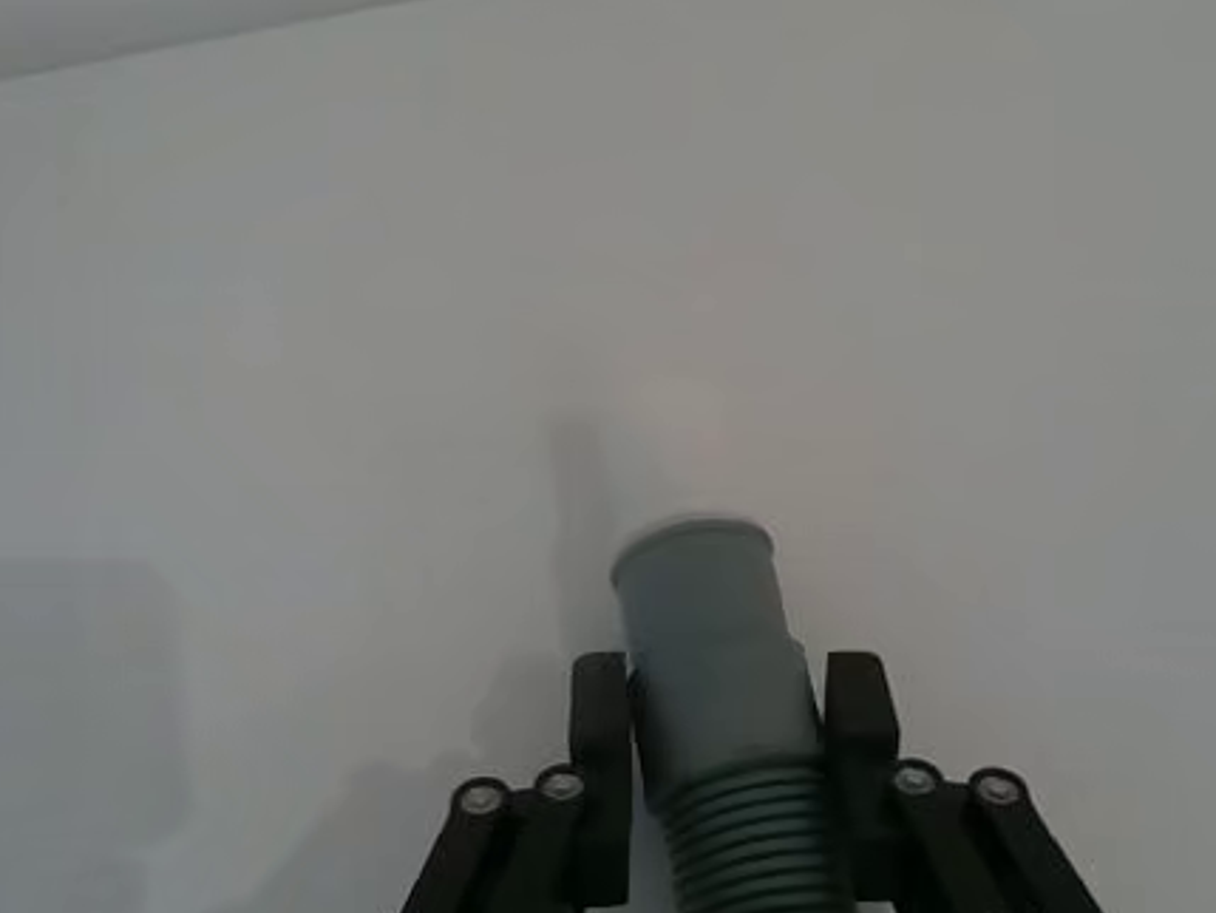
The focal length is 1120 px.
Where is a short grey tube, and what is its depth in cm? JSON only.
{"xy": [732, 747], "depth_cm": 15.5}
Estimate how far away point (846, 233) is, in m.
0.227
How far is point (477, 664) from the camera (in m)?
0.192
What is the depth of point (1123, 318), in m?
0.216
